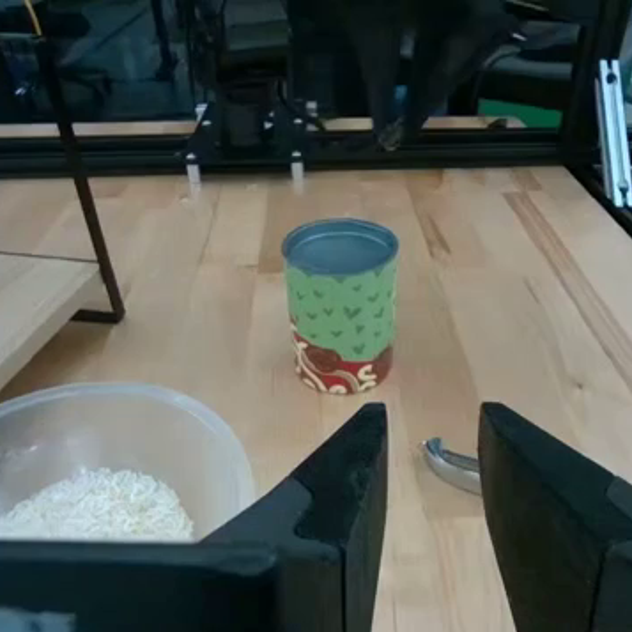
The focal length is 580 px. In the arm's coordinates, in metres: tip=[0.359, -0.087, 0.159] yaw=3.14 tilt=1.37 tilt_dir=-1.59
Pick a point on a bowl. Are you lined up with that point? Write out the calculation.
Bowl: pixel (117, 425)
Going straight down, the gripper lands: below the image
Offset right in the image ≈ -0.129 m
Offset up in the image ≈ 0.126 m
Image right, in the arm's axes = (cos(yaw), sin(yaw)) = (cos(3.14), sin(3.14)) = (-1.000, 0.002)
Image up, in the arm's axes = (-sin(yaw), cos(yaw)) = (-0.002, -1.000)
Move = offset right × image right + offset up × image up = -0.129 × (-1.000, 0.002) + 0.126 × (-0.002, -1.000) = (0.129, -0.126) m
Target = tip + move = (0.359, -0.087) + (0.129, -0.126) = (0.488, -0.213) m
Distance to move = √(0.129² + (-0.126)²) = 0.180 m
Lined up (within 0.02 m)? 0.180 ≥ 0.02, so no
